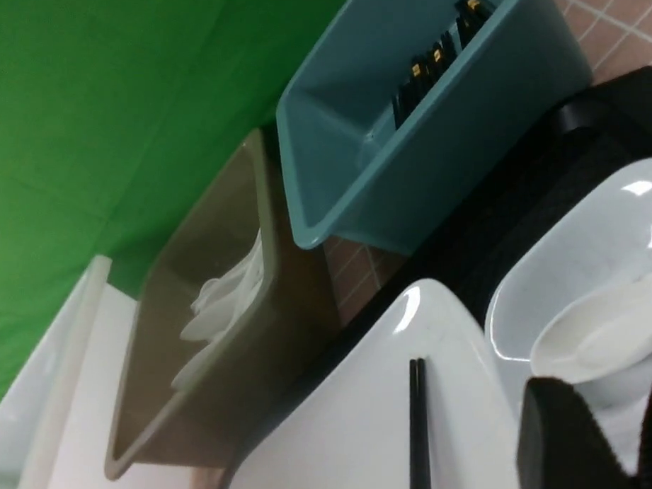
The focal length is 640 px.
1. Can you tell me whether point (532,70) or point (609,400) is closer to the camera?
Point (532,70) and point (609,400) differ in depth, and the closer of them is point (609,400).
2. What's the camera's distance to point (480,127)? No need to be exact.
Along the camera's viewing axis, point (480,127) is 389 mm out.
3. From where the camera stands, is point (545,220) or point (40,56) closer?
From the camera's viewpoint, the closer of point (545,220) and point (40,56) is point (545,220).
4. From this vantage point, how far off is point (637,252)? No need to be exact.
The image puts point (637,252) at a depth of 256 mm.
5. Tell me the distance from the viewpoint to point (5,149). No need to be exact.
Point (5,149) has a depth from the camera of 638 mm.
